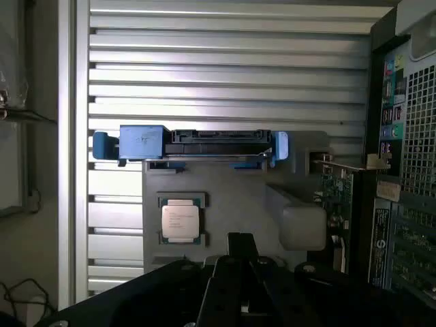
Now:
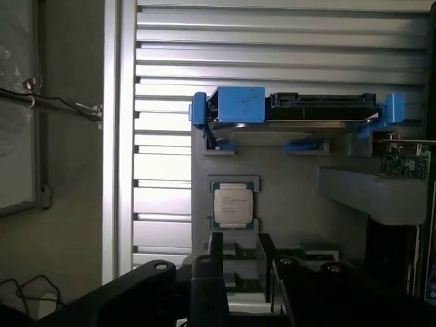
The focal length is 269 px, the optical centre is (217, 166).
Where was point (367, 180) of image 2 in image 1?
[282, 205]
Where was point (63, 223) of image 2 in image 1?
[51, 226]
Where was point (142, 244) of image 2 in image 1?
[98, 257]
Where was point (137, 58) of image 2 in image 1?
[90, 78]
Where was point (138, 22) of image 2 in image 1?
[91, 44]
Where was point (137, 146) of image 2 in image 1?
[93, 163]
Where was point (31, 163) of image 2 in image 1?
[18, 168]
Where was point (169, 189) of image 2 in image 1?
[122, 204]
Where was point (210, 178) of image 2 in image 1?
[158, 194]
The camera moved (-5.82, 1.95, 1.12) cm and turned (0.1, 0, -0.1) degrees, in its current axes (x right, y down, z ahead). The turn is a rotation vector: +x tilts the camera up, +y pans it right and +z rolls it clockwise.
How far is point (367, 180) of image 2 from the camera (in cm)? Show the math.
Match in image 1: (282, 205)
Lens distortion: small
Corrected for the turn = (282, 205) rotated by (-0.1, 0, 0.1) degrees = (282, 206)
Parallax in x = 282 - 367 = -85 px
Pixels from centre = 282 - 217 = 65 px
Depth = (focal length * move right - pixels from centre * move ahead) / parallax = (269 * (-5.82) - 65 * 1.12) / (-85) = (-1565.58 - 72.8) / (-85) = -1638.38 / (-85) = 19.3 cm
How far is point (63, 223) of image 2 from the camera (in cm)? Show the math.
Match in image 1: (51, 226)
Lens distortion: small
Corrected for the turn = (51, 226) rotated by (-0.1, 0, 0.1) degrees = (51, 226)
Parallax in x = 51 - 63 = -12 px
Pixels from centre = 51 - 217 = -166 px
Depth = (focal length * move right - pixels from centre * move ahead) / parallax = (269 * (-5.82) - (-166) * 1.12) / (-12) = (-1565.58 - (-185.92)) / (-12) = -1379.66 / (-12) = 115.0 cm
